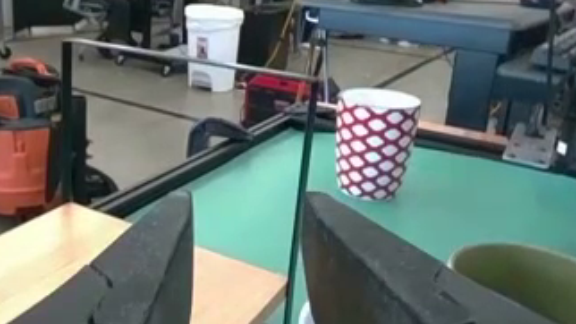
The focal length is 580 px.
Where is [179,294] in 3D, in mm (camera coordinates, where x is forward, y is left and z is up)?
(80, 15, -18)

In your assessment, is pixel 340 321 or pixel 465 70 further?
pixel 465 70

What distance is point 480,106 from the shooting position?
97.5 cm

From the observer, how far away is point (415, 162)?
75.9 centimetres

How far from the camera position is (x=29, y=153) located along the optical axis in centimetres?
190.6

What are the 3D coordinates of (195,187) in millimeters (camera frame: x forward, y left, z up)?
(619, 100, -27)

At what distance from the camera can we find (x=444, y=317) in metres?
0.066

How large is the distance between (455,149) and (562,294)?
462mm

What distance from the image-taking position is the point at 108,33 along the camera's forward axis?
13.420 ft

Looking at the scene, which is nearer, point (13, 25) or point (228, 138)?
point (228, 138)

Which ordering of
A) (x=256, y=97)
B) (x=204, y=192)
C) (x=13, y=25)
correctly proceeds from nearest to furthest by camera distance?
(x=204, y=192)
(x=256, y=97)
(x=13, y=25)

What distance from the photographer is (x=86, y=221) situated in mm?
431

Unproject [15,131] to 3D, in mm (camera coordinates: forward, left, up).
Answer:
(1863, 931, 100)

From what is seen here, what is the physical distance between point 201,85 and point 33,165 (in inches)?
88.25

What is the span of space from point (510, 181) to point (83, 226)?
50.6 centimetres

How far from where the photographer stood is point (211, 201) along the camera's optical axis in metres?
0.592

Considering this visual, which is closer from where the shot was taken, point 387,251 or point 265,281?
point 387,251

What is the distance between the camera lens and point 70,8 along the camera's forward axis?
400.0 cm

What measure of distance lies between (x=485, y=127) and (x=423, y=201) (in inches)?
15.15

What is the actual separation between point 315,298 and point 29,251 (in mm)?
335

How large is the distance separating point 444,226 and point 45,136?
166.5cm

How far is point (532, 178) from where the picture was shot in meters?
0.739

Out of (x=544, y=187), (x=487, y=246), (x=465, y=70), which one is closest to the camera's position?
(x=487, y=246)
